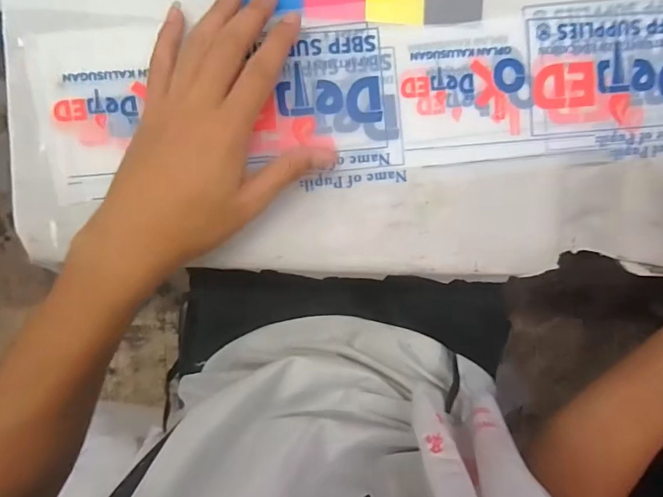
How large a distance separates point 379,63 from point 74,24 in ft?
0.695

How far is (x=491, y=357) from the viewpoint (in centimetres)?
54.5

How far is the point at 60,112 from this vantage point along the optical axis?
0.328m

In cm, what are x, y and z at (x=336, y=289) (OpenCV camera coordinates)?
(0.7, 4.8, 51.9)

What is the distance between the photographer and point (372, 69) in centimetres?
32.3

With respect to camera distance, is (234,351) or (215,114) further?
(234,351)

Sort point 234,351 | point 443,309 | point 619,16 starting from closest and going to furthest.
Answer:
1. point 619,16
2. point 234,351
3. point 443,309

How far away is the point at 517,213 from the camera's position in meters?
0.335

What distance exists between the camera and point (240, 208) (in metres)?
0.296

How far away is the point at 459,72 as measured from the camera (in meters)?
0.321

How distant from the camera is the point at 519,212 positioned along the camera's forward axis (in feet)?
1.098

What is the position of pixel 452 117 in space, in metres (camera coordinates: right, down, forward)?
(0.092, -0.099, 0.325)

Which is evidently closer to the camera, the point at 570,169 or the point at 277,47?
the point at 277,47

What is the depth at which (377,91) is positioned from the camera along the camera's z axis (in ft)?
1.063

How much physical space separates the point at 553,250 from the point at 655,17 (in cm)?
19.0

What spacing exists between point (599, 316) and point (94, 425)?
52.94 inches

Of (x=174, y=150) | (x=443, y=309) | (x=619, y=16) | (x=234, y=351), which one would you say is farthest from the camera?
(x=443, y=309)

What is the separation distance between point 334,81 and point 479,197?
13.9 cm

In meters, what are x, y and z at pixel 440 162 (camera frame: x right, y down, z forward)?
(0.084, -0.066, 0.330)

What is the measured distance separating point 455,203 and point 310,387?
199 mm

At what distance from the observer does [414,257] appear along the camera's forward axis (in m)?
0.338

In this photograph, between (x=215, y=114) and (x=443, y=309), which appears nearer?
(x=215, y=114)

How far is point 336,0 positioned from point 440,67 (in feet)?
0.288
